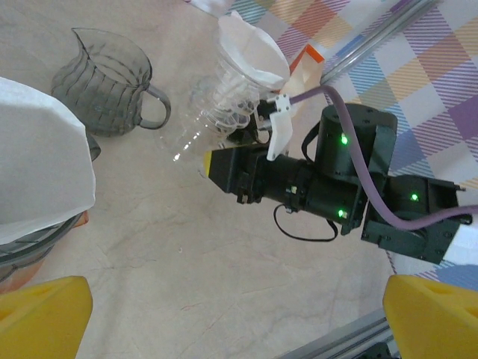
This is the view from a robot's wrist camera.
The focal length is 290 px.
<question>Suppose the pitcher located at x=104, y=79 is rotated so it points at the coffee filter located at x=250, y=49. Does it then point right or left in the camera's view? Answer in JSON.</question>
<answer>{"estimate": "right"}</answer>
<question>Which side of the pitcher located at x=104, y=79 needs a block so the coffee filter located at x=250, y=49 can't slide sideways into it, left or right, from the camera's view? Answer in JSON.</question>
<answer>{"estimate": "right"}</answer>
